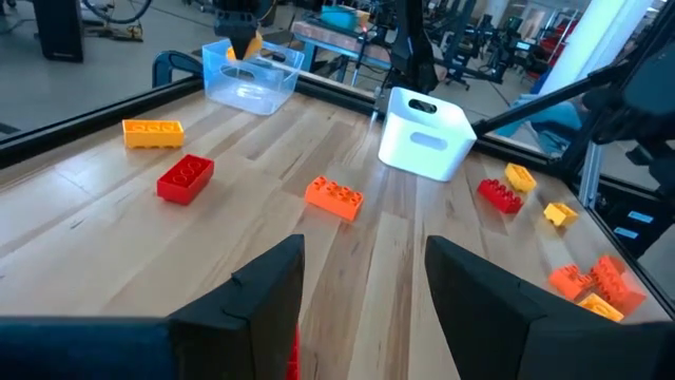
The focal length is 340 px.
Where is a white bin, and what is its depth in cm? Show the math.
Position in the image: (427, 137)
Endpoints: (384, 123), (470, 149)
Size in pixels = sqrt((470 - 384)^2 + (149 - 123)^2) = 90 px
True size: about 13.5 cm
Depth = focal length * true size / size in pixels = 340 * 13.5 / 90 = 51.0 cm
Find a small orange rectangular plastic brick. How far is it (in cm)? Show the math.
Position in the image: (329, 195)
Endpoints: (308, 186), (359, 208)
Size in pixels = sqrt((359 - 308)^2 + (208 - 186)^2) = 56 px
True size: about 6.4 cm
Depth = focal length * true size / size in pixels = 340 * 6.4 / 56 = 38.9 cm
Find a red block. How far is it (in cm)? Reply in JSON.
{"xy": [184, 181], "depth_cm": 34.5}
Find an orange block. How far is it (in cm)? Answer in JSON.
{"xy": [567, 280], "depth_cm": 38.3}
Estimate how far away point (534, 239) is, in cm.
47.6
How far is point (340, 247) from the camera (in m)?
0.356
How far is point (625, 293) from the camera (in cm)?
37.4
